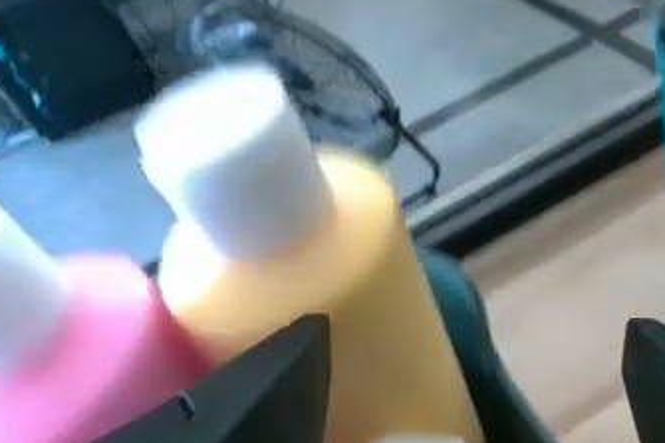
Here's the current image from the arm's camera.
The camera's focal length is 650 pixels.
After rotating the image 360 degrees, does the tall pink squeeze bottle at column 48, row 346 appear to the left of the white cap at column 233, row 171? yes
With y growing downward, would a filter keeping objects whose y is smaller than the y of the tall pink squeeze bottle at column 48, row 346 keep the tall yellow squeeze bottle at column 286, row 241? yes
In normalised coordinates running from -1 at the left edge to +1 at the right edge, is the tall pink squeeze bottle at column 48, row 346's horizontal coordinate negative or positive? negative
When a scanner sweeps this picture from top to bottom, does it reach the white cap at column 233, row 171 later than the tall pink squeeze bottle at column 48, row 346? no
